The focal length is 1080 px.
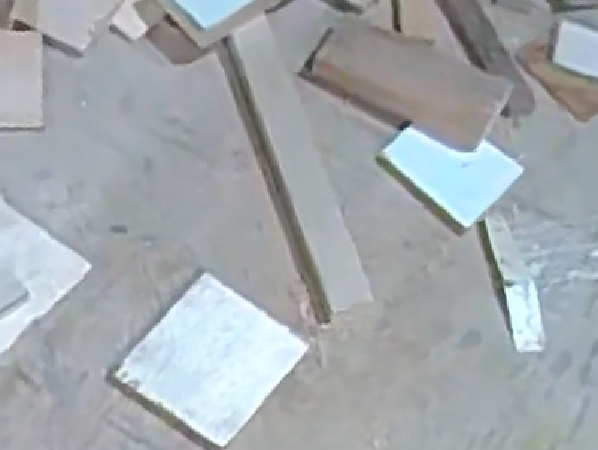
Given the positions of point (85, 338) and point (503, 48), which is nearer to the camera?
point (85, 338)

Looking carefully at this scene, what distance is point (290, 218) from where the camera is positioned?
65.2 cm

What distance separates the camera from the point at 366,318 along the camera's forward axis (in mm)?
621

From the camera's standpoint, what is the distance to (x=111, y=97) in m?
0.671

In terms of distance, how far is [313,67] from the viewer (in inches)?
27.87

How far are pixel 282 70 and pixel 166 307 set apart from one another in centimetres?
19.0

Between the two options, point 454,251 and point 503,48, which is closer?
point 454,251

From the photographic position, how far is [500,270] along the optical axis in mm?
651

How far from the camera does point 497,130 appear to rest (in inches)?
27.55

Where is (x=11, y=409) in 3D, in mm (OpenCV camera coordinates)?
(-151, 97, 562)

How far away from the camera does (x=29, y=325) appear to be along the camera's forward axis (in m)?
0.584

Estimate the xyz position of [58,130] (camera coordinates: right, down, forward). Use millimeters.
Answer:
(-145, -57, 653)

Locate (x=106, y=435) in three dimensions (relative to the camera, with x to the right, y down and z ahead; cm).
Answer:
(-10.1, 11.1, 56.3)

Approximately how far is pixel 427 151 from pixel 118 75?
0.201 m

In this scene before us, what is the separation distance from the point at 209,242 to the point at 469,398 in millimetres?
174

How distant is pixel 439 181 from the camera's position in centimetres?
67.5

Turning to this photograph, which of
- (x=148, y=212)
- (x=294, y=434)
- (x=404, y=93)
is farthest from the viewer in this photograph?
(x=404, y=93)

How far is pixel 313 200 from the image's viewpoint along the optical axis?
662mm

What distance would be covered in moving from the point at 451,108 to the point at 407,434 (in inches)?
9.00

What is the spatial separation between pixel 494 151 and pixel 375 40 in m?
0.110

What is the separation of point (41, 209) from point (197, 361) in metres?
0.134

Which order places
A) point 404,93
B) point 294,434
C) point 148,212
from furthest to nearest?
point 404,93, point 148,212, point 294,434

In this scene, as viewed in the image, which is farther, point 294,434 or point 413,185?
point 413,185
